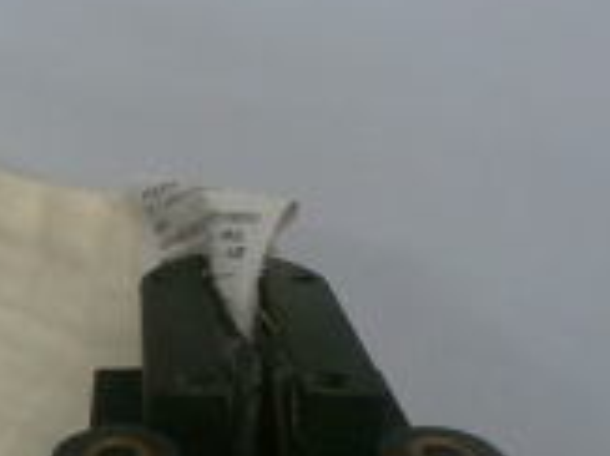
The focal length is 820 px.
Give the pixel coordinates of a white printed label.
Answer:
(215, 226)

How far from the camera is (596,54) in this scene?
0.20m

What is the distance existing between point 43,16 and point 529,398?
0.13 meters

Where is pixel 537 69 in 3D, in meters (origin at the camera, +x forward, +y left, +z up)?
(0.191, -0.049, 0.034)

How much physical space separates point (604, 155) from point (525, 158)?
16 millimetres

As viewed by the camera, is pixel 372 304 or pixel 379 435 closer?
pixel 379 435

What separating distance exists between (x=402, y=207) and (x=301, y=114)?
0.03 m

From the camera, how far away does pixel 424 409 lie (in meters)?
0.15

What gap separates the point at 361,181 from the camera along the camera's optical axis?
0.17 m

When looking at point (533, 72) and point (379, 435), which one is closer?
point (379, 435)

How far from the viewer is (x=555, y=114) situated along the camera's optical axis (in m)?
0.19

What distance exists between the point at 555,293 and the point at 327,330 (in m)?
0.09

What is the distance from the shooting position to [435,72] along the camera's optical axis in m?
0.19

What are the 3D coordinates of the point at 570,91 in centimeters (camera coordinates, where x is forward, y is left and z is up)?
(18.9, -5.5, 2.9)

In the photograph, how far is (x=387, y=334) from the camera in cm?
15.2

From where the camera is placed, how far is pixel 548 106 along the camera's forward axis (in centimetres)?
18.6

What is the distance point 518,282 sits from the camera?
16.2 cm
